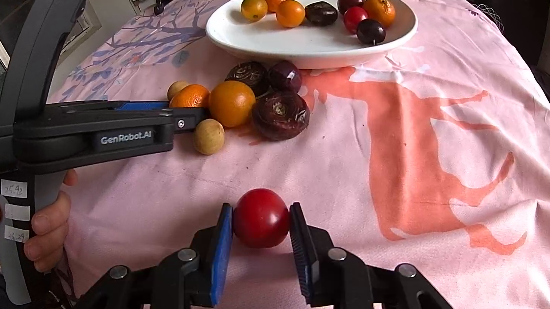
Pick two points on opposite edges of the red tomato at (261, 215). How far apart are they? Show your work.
Actual size ≈ 3.0 cm
Edge pixels: (261, 188), (261, 247)
Size in the image = 247 − 188 = 59 px
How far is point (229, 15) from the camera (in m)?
0.291
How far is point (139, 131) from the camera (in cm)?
10.4
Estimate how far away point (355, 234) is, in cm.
11.8
